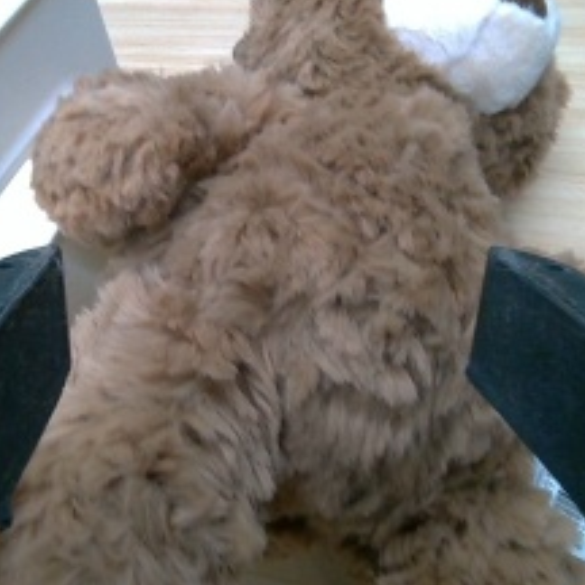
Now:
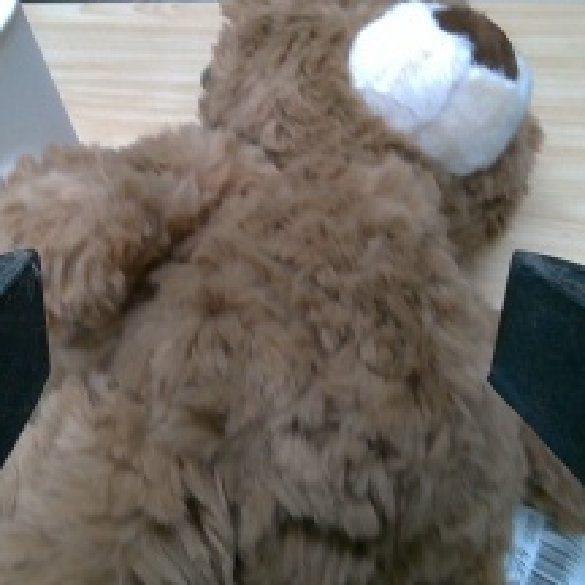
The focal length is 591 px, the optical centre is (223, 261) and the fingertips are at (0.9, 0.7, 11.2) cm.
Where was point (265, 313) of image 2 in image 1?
[307, 209]
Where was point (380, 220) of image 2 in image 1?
[415, 134]
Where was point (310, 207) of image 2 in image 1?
[348, 123]
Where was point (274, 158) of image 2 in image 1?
[311, 95]
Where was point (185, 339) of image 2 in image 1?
[234, 228]
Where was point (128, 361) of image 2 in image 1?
[180, 255]
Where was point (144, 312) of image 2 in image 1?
[193, 215]
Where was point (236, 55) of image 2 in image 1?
[274, 4]
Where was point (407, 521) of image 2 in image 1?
[442, 395]
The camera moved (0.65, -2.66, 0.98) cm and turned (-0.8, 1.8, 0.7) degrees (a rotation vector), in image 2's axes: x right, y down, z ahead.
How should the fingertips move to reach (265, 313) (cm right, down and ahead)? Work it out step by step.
Same point in image 1: (307, 209)
Lens distortion: small
Corrected for the turn = (307, 209) rotated by (0.8, -1.8, -0.7) degrees = (288, 200)
Parallax in y = 200 − 313 = -113 px
Pixels from centre = 200 − 261 = -61 px
Depth = (focal length × move down − pixels from centre × move ahead) ÷ parallax = (591 × (-2.66) − (-61) × 0.98) ÷ (-113) = (-1572.06 − (-59.78)) ÷ (-113) = -1512.28 ÷ (-113) = 13.4 cm
Right of the camera = (x − centre x) × depth ÷ focal length = (265 − 223) × 13.4 ÷ 591 = 1.0 cm
Down from the camera = (y − centre y) × depth ÷ focal length = (313 − 261) × 13.4 ÷ 591 = 1.2 cm
From the fingertips = (right, down, depth) − fingertips = (1.0, 1.2, 13.4) − (0.9, 0.7, 11.2) = (0.1, 0.5, 2.2) cm
If I closed now, would that point be between the fingertips? no
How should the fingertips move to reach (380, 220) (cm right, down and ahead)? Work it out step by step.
Same point in image 1: (415, 134)
Lens distortion: small
Corrected for the turn = (415, 134) rotated by (0.8, -1.8, -0.7) degrees = (394, 124)
Parallax in y = 124 − 220 = -96 px
Pixels from centre = 124 − 261 = -137 px
Depth = (focal length × move down − pixels from centre × move ahead) ÷ parallax = (591 × (-2.66) − (-137) × 0.98) ÷ (-96) = (-1572.06 − (-134.26)) ÷ (-96) = -1437.8 ÷ (-96) = 15.0 cm
Right of the camera = (x − centre x) × depth ÷ focal length = (380 − 223) × 15.0 ÷ 591 = 4.0 cm
Down from the camera = (y − centre y) × depth ÷ focal length = (220 − 261) × 15.0 ÷ 591 = -1.0 cm
From the fingertips = (right, down, depth) − fingertips = (4.0, -1.0, 15.0) − (0.9, 0.7, 11.2) = (3.1, -1.7, 3.8) cm
If I closed now, would that point be between the fingertips? no
